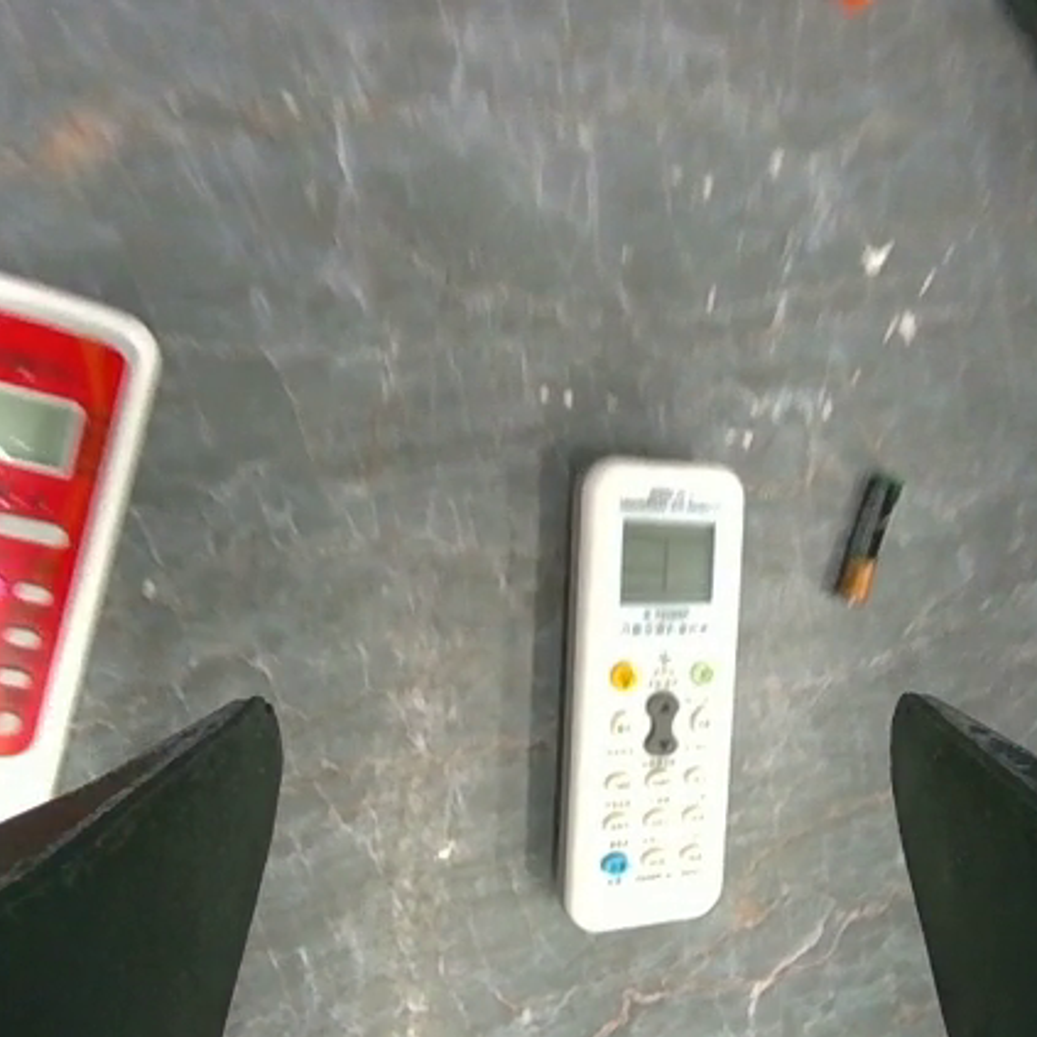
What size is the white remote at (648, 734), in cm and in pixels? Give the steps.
True size ≈ 13.0 cm
Edge pixels: (639, 925), (661, 462)
Apparent size = sqrt((661 - 639)^2 + (925 - 462)^2) = 464 px
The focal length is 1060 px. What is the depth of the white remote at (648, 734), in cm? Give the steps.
Depth = focal length * true size / apparent size = 1060 * 13.0 / 464 = 29.7 cm
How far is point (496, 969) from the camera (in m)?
0.307
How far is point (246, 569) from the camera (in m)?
0.267
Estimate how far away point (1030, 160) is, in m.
0.363
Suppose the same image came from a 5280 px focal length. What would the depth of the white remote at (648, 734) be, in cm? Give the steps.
Depth = focal length * true size / apparent size = 5280 * 13.0 / 464 = 147.9 cm
